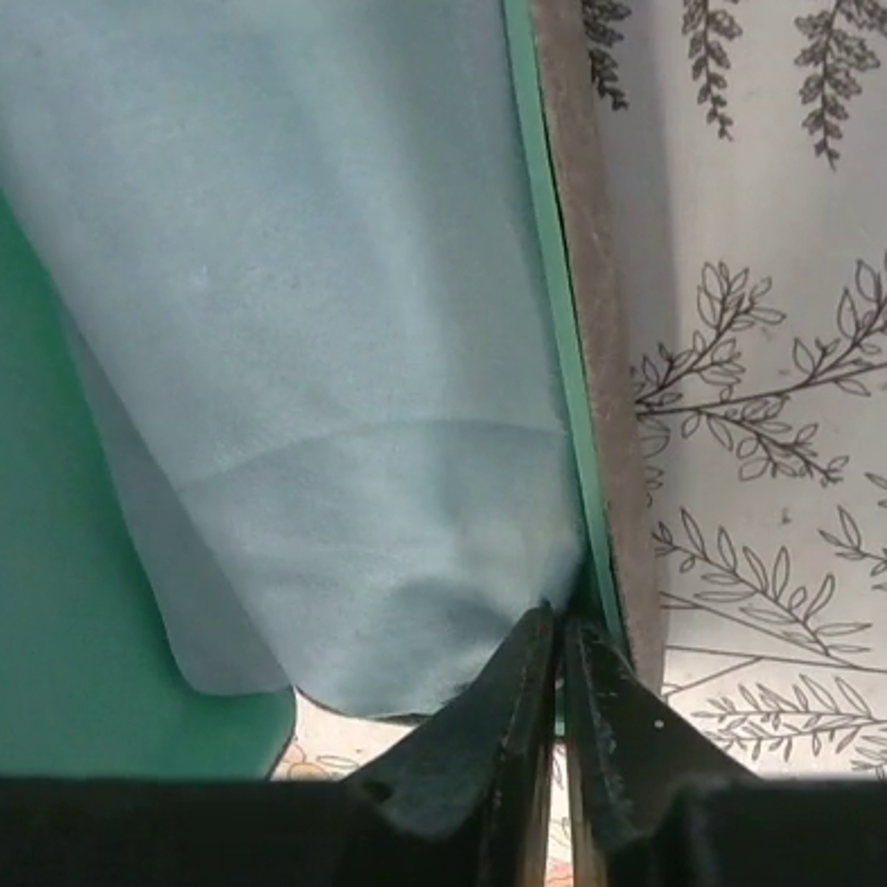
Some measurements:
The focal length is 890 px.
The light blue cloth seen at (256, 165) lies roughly 8.3 cm from the fingertips.
